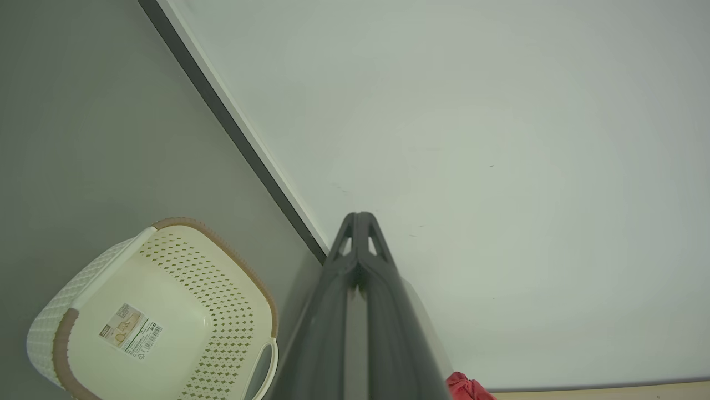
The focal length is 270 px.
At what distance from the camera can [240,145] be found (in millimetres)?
679

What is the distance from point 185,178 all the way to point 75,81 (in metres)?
0.231

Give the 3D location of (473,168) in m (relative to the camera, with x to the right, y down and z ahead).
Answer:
(0.288, -0.101, 0.647)

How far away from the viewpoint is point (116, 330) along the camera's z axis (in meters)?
0.392

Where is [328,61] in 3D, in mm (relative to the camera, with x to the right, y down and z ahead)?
(-56, -307, 552)

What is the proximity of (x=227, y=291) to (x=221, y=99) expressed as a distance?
17.17 inches

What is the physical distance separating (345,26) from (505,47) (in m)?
0.304

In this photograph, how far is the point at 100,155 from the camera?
425 mm

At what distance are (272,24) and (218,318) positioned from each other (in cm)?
59.5

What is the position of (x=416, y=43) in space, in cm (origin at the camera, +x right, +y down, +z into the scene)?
(11.8, -32.1, 51.2)

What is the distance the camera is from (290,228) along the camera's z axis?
852 mm

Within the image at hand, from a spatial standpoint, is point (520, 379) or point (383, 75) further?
point (520, 379)

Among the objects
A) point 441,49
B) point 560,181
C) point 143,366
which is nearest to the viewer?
point 143,366

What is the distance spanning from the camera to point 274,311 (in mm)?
506

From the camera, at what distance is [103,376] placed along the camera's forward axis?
0.360 meters

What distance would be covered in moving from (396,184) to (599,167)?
1.537 feet

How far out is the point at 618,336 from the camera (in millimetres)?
903

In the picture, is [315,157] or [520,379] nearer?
[315,157]

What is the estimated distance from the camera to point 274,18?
0.517m

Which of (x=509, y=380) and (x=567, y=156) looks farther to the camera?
(x=509, y=380)

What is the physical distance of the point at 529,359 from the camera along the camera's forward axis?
109.5 cm

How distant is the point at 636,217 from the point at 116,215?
113.2 centimetres

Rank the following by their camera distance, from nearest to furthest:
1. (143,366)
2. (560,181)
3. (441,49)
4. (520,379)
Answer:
(143,366) < (441,49) < (560,181) < (520,379)
